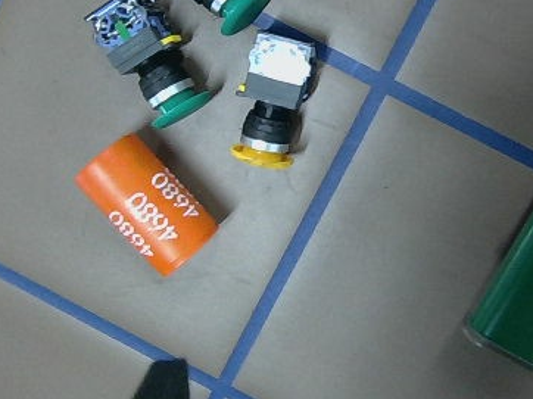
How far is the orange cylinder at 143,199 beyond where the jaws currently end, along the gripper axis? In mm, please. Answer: 236 mm more.
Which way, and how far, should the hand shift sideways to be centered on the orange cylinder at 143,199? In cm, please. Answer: Something like 13.2 cm to the left.
